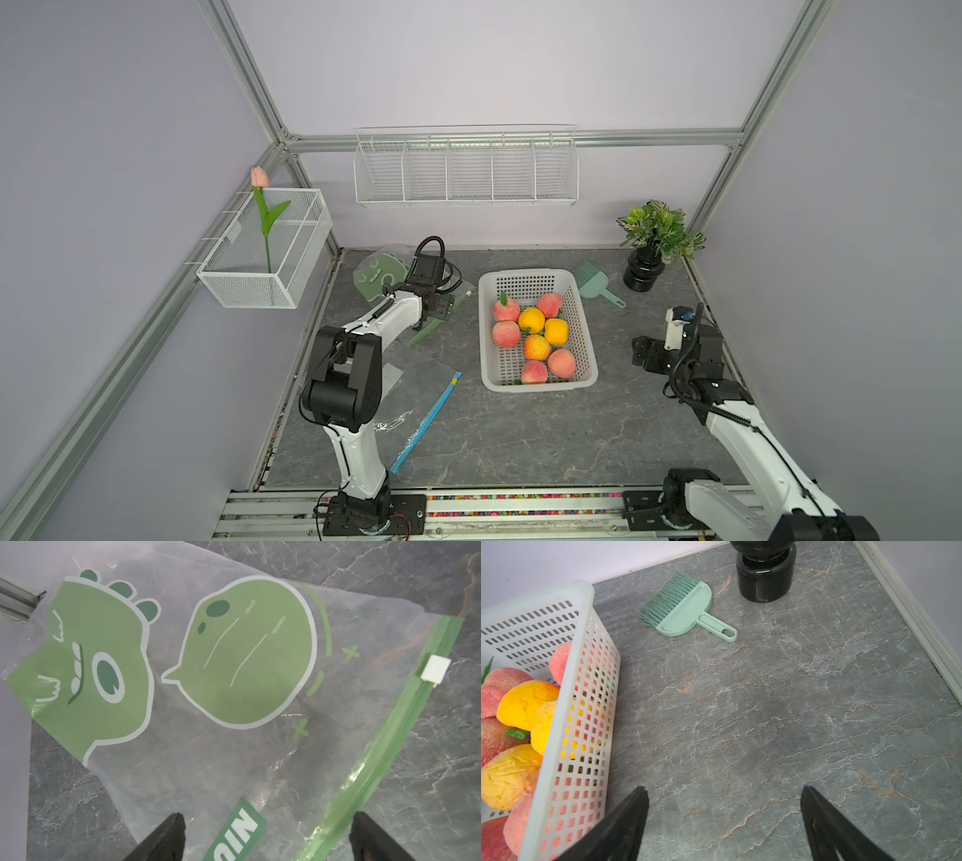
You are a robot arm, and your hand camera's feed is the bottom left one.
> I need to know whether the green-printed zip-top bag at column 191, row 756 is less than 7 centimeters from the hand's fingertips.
no
